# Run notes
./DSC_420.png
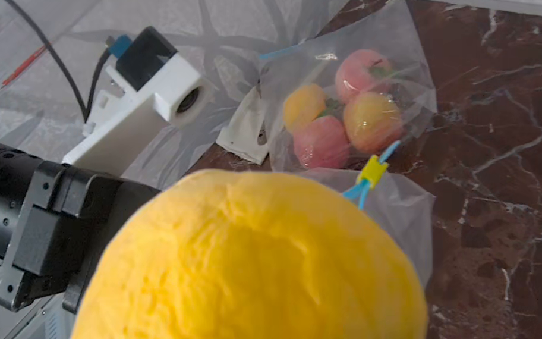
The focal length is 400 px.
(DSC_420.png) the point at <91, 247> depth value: 20 centimeters
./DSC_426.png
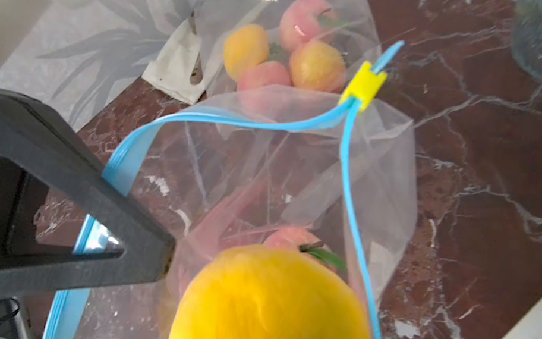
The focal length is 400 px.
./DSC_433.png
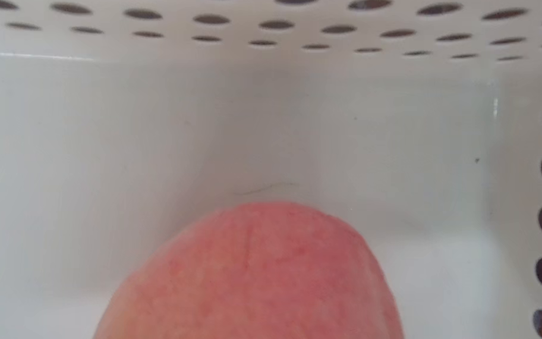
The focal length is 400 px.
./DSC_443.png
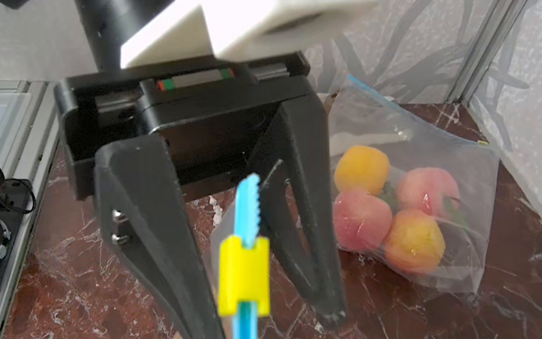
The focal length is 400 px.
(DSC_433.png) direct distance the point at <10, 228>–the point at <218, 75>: 7 centimeters
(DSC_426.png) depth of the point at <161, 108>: 62 centimeters
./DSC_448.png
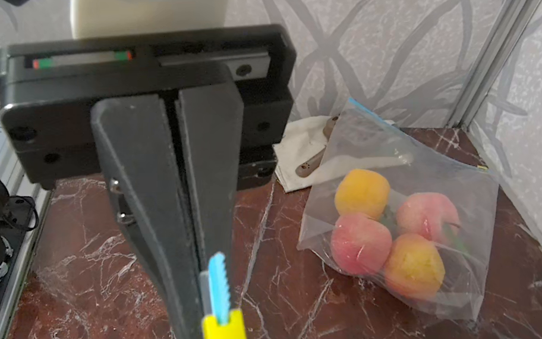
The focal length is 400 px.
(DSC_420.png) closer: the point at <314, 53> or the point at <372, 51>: the point at <372, 51>
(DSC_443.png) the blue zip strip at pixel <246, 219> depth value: 9 centimeters
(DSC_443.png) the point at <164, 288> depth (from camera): 15 centimeters
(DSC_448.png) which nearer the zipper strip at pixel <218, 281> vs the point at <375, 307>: the zipper strip at pixel <218, 281>
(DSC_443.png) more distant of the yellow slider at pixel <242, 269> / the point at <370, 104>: the point at <370, 104>
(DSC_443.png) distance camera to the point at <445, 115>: 75 centimeters
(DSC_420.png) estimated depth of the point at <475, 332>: 37 centimeters
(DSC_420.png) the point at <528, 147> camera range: 44 centimeters
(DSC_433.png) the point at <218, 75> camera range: 12 centimeters
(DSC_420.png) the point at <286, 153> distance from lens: 56 centimeters
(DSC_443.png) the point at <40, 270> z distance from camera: 46 centimeters
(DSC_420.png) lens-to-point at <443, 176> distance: 47 centimeters
